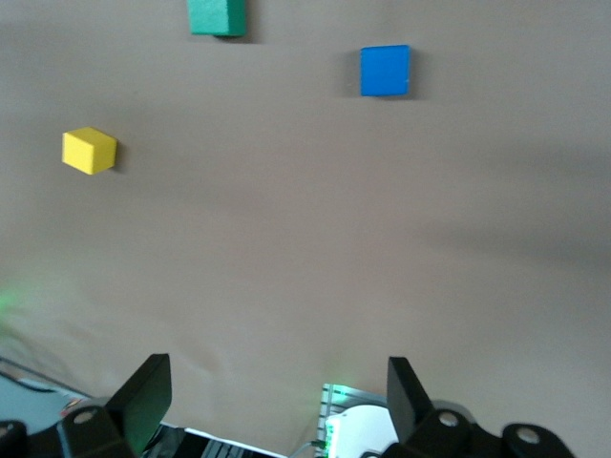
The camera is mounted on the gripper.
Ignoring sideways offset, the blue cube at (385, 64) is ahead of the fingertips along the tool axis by 25.3 cm.
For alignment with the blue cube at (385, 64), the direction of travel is right.
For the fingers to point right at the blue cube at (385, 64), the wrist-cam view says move up.
